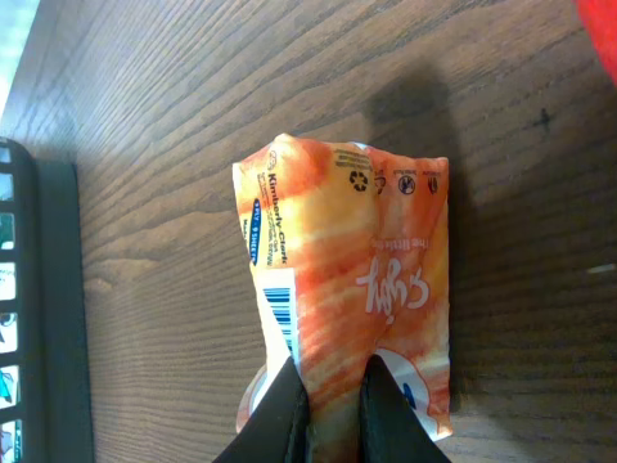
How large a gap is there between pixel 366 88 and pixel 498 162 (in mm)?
51

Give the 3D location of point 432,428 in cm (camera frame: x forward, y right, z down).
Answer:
(10.3, 3.1, 4.9)

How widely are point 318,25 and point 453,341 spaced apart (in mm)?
115

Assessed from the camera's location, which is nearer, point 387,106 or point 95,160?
point 387,106

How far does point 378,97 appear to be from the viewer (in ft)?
0.42

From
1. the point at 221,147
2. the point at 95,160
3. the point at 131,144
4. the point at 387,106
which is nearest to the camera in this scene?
the point at 387,106

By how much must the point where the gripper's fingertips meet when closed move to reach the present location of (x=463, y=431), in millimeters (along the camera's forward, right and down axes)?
(12, 37, 19)

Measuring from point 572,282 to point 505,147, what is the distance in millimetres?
35

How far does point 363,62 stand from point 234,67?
0.251 feet

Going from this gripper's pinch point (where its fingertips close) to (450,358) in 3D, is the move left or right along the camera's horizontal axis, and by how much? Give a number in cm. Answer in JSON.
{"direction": "right", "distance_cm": 3.5}

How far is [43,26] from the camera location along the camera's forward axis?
459 mm

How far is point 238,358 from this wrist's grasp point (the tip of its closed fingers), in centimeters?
9.7

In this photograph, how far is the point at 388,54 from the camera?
12.5 centimetres

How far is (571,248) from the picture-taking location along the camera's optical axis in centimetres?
8.9

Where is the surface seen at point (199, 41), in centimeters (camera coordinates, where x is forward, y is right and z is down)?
(20.9, -5.4, -9.4)

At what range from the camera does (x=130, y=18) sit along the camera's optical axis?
27.8cm

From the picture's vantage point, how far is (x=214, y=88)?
20.0cm

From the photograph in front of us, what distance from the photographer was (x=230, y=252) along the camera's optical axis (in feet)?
0.62

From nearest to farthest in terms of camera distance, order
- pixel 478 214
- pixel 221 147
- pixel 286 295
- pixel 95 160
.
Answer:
pixel 286 295 < pixel 478 214 < pixel 221 147 < pixel 95 160

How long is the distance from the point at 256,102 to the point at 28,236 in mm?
246

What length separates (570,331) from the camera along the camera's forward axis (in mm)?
89

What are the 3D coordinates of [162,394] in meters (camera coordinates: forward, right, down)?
(0.239, -0.082, 0.092)

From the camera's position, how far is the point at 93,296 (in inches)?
12.96

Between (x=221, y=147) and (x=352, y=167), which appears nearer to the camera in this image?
(x=352, y=167)

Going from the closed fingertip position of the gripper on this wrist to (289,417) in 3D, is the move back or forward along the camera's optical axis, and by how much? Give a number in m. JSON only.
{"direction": "back", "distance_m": 0.028}

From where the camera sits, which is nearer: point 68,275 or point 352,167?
point 352,167

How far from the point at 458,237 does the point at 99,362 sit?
30.3 cm
